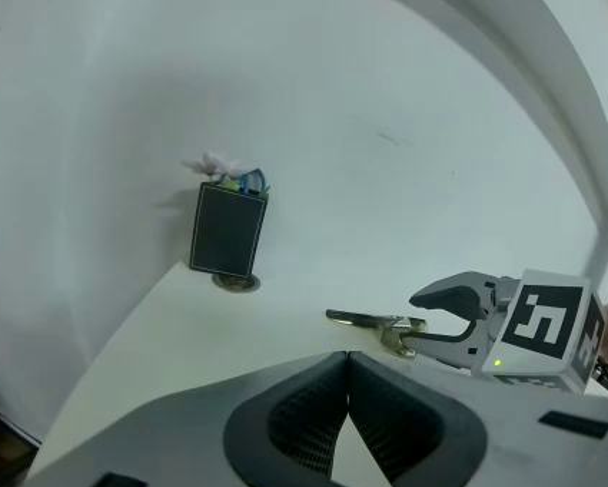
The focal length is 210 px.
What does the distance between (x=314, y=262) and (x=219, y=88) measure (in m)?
0.354

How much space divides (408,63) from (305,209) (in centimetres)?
36.0

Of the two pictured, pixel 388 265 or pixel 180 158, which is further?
pixel 388 265

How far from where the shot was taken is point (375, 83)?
13.15 inches

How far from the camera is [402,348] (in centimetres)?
23.4

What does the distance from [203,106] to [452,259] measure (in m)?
0.623

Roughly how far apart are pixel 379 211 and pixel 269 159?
0.227m

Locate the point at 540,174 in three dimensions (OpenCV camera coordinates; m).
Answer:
(0.735, -0.237, 0.423)

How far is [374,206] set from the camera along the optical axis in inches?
15.85

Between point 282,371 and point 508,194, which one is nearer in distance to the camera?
point 282,371

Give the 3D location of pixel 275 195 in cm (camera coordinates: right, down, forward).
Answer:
(-5.1, -8.4, 37.9)

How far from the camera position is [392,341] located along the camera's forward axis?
0.246 meters

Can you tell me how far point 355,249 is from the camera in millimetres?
424

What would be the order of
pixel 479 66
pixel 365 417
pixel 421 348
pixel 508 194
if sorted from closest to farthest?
pixel 365 417, pixel 421 348, pixel 479 66, pixel 508 194

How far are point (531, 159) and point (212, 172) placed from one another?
32.24 inches

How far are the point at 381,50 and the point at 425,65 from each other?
0.102 m

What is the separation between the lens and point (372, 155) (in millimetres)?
374

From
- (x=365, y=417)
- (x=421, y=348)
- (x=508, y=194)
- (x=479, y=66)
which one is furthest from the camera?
(x=508, y=194)

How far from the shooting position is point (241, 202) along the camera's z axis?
0.939ft

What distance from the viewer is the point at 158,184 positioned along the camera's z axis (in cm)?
35.0

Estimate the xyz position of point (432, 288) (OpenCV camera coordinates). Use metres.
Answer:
(0.159, 0.057, 0.235)

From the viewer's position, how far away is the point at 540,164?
16.25 inches

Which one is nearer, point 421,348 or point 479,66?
point 421,348
